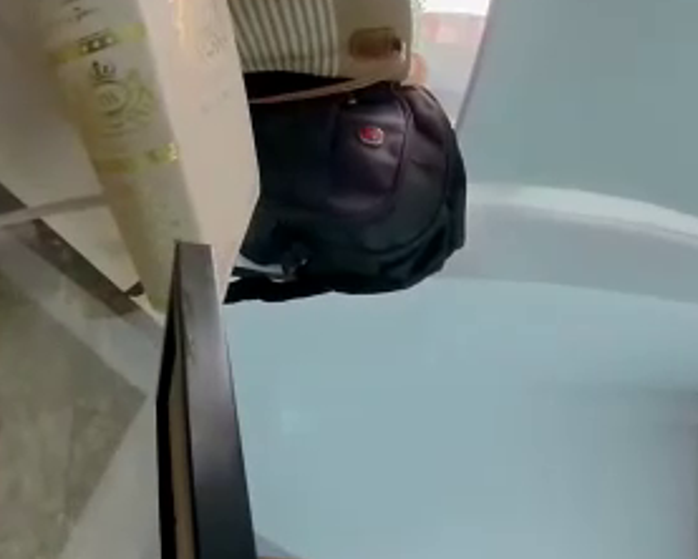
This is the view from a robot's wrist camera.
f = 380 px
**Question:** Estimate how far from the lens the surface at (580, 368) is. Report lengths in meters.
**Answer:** 1.350 meters

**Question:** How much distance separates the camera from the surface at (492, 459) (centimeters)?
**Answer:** 157.3 centimeters

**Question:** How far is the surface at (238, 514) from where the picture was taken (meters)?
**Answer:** 0.084 meters

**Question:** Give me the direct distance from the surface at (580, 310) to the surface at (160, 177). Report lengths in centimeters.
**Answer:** 96.0 centimeters

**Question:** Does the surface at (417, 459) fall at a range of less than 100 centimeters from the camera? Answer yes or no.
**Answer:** No

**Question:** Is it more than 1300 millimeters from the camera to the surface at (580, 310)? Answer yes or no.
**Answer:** No

